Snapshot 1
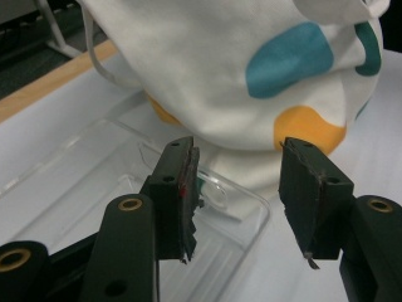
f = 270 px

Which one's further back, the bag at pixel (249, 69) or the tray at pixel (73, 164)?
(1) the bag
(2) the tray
(2)
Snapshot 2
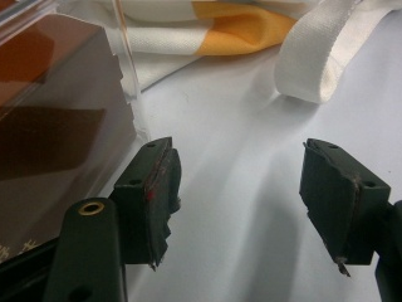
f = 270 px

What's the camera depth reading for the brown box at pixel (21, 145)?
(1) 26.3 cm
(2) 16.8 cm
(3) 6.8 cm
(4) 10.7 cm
(3)
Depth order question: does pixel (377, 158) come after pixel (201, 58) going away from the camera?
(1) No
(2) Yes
(1)
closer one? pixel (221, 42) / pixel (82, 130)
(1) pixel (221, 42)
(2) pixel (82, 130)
(2)
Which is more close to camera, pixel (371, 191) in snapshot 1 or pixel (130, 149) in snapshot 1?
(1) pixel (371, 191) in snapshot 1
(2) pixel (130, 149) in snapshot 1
(1)
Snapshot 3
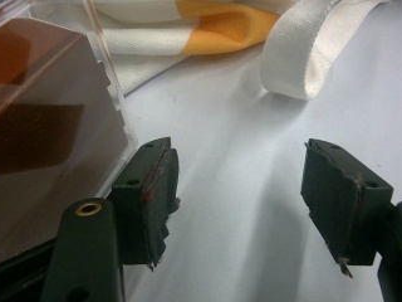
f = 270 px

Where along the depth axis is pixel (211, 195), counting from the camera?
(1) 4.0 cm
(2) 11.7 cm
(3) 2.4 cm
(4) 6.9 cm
(2)
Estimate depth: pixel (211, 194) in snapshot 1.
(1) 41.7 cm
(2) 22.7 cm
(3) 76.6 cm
(2)
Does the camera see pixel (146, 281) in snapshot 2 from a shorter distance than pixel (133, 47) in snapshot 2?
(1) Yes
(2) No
(1)
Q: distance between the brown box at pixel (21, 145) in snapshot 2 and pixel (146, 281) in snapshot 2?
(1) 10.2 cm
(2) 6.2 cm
(2)
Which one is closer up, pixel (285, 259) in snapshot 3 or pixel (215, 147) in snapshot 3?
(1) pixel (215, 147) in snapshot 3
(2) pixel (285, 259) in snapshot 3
(2)
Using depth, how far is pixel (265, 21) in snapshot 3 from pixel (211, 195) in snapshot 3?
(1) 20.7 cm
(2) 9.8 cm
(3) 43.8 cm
(2)
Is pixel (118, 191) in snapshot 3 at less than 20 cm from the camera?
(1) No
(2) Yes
(2)
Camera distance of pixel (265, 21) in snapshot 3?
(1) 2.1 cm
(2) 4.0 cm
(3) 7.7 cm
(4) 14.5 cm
(4)
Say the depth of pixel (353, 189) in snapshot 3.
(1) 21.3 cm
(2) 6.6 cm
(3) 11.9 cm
(2)
